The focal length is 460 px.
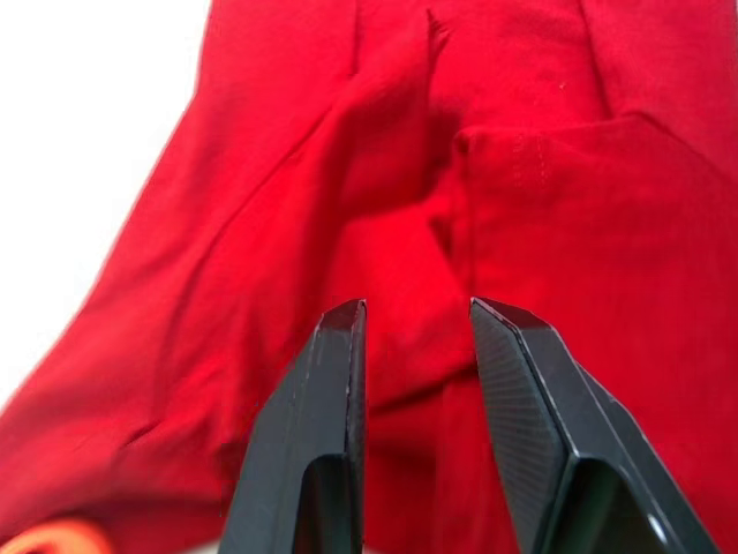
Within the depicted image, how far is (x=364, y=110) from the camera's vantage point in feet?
0.417

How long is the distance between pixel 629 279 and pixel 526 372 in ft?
0.185

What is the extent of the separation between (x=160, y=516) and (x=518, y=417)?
8.2 centimetres

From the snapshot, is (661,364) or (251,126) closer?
(661,364)

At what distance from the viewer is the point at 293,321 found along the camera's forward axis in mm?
108

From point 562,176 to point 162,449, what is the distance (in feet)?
0.384

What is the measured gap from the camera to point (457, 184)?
122 mm

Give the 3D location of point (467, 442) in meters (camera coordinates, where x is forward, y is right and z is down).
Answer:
(0.092, 0.020, 0.034)

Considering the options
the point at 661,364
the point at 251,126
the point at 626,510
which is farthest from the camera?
the point at 251,126

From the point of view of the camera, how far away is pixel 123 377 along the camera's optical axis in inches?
4.37

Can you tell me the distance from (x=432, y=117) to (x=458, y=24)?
0.039 metres

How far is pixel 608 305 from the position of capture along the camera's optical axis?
0.347 ft

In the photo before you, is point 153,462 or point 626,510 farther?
point 153,462

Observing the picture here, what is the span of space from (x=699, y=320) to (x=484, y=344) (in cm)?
5.6

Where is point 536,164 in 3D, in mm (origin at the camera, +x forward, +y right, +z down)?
(116, 43, -29)

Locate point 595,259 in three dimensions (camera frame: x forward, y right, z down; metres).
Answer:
(0.110, 0.055, -0.004)

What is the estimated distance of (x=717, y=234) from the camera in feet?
0.372

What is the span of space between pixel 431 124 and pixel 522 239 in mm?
43

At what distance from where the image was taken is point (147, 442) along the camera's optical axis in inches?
4.04

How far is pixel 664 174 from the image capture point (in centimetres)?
12.0

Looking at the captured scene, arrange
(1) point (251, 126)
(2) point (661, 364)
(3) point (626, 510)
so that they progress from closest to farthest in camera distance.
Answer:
(3) point (626, 510), (2) point (661, 364), (1) point (251, 126)

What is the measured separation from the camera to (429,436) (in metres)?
0.098

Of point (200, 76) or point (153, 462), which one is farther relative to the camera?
point (200, 76)
